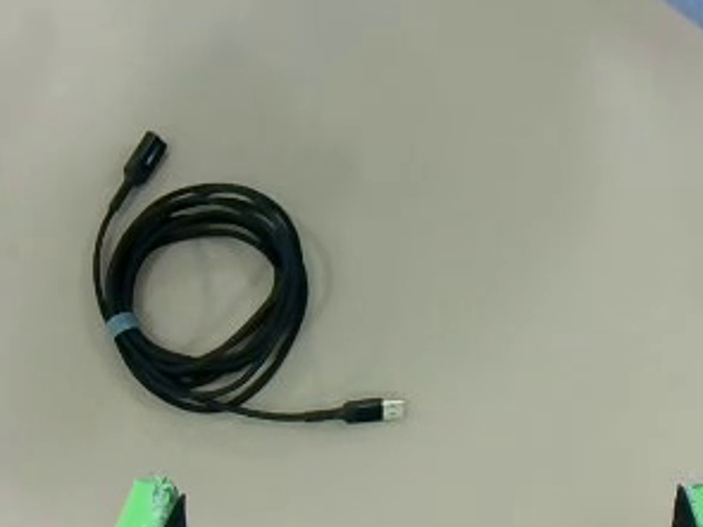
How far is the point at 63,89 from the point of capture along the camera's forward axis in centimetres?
57.6

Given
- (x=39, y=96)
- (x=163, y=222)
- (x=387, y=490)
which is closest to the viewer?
(x=387, y=490)

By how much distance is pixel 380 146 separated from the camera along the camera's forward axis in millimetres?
568

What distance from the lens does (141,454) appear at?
1.599ft

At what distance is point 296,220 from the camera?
1.791 feet

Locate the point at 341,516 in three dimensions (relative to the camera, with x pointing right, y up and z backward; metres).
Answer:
(-0.006, -0.143, -0.480)

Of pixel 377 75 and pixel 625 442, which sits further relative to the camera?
pixel 377 75

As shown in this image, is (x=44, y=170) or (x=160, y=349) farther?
(x=44, y=170)

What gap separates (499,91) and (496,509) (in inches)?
11.08

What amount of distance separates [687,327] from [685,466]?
91 mm

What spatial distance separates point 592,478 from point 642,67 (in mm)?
302

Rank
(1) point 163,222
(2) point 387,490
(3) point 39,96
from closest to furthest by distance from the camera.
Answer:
(2) point 387,490, (1) point 163,222, (3) point 39,96

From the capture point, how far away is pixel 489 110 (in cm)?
58.2

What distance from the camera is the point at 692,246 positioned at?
551 mm

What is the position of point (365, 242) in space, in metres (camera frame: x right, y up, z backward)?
(0.009, 0.013, -0.542)

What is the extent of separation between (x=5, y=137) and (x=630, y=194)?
426mm

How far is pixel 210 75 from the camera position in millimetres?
583

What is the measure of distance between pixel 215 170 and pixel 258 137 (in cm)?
3.7

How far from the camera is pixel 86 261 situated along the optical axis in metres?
0.530

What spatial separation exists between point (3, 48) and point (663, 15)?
1.628 ft

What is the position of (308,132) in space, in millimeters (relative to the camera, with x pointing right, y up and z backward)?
(-29, 86, -569)

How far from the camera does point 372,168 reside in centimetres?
56.2

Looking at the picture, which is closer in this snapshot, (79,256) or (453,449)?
(453,449)
